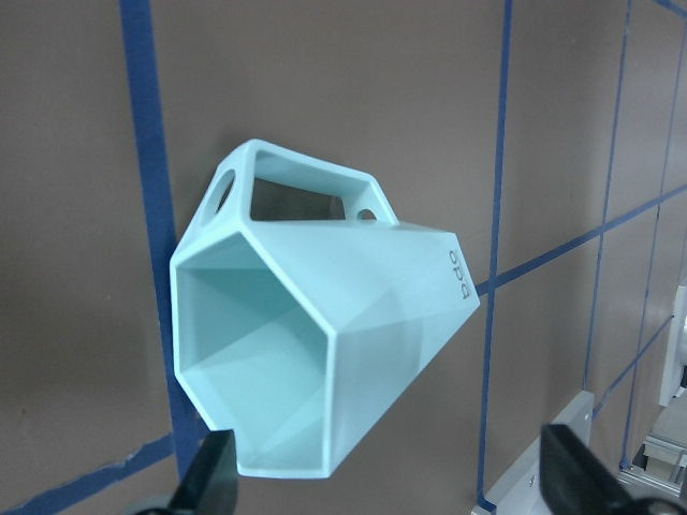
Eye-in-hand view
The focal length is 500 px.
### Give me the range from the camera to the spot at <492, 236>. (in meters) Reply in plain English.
From where the picture was taken, the spot at <492, 236> is about 0.35 m away.

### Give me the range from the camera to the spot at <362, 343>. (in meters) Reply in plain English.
From where the picture was taken, the spot at <362, 343> is about 0.14 m away.

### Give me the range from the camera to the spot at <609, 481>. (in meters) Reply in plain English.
From where the picture was taken, the spot at <609, 481> is about 0.11 m away.

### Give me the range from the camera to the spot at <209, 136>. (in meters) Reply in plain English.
From where the picture was taken, the spot at <209, 136> is about 0.18 m away.

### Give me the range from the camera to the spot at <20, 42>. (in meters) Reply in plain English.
From where the picture was taken, the spot at <20, 42> is about 0.13 m away.

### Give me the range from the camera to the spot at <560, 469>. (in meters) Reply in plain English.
From where the picture was taken, the spot at <560, 469> is about 0.13 m away.

